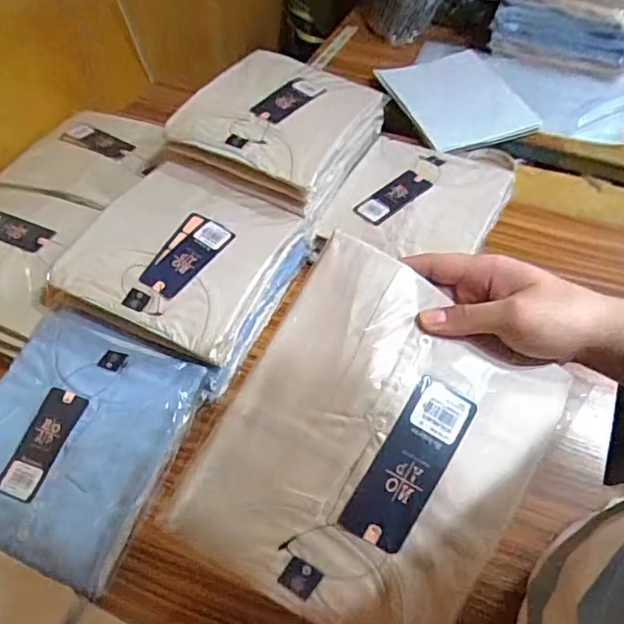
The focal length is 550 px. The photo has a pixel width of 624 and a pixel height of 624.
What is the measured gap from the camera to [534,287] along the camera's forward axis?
374mm

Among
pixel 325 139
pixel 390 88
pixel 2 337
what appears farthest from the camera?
pixel 390 88

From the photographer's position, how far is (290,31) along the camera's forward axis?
1394mm

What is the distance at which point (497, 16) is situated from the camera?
44.08 inches

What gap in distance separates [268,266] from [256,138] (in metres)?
0.17

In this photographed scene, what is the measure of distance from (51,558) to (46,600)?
0.04 metres

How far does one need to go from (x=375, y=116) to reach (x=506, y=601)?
2.173ft

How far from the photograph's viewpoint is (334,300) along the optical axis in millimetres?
403

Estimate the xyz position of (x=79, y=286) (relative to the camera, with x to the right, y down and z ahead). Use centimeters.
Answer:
(-25.3, -2.5, 59.3)

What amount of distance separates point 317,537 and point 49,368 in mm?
379

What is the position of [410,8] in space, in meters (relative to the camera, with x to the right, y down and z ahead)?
(0.186, -0.574, 1.160)

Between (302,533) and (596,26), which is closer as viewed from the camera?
(302,533)

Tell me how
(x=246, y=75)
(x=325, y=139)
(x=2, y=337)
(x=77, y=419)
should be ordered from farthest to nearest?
1. (x=246, y=75)
2. (x=325, y=139)
3. (x=2, y=337)
4. (x=77, y=419)

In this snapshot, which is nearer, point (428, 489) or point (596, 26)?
point (428, 489)

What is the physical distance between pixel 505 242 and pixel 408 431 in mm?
555

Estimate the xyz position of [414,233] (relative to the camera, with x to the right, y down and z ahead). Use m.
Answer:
(0.134, -0.099, 0.751)

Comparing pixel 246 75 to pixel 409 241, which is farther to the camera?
pixel 246 75

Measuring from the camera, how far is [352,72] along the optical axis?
117.4 centimetres

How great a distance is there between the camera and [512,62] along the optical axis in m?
1.12

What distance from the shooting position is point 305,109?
0.77 m

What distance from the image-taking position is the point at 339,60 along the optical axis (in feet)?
3.81

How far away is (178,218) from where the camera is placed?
656 millimetres

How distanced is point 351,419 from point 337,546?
89 millimetres
